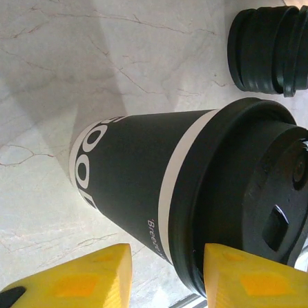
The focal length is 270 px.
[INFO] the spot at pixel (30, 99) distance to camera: 15.4 centimeters
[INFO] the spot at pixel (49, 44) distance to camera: 15.7 centimeters
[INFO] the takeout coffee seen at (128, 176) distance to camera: 11.9 centimeters
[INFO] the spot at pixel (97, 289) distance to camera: 6.3 centimeters
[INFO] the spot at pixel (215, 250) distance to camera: 8.1 centimeters
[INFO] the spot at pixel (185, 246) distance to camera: 9.1 centimeters
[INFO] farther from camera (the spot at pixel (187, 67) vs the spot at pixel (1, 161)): the spot at pixel (187, 67)
